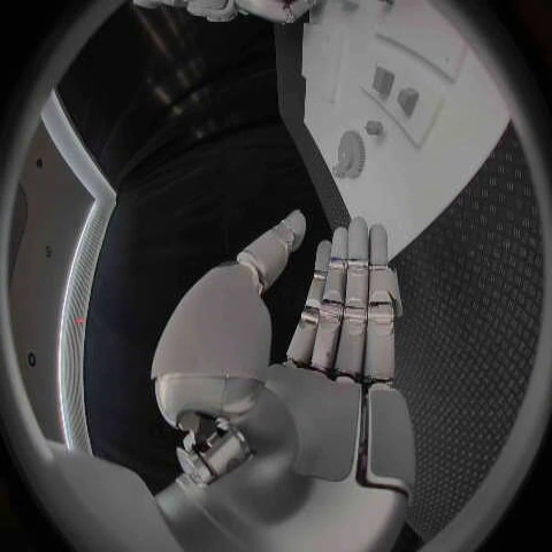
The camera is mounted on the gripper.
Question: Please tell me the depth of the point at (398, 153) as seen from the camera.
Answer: Roughly 0.124 m.

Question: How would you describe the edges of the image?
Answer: The edges are dark and curved, like the view through a round fisheye lens.

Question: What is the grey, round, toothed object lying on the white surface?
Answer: A gear

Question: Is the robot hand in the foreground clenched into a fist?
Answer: No, its fingers are extended.

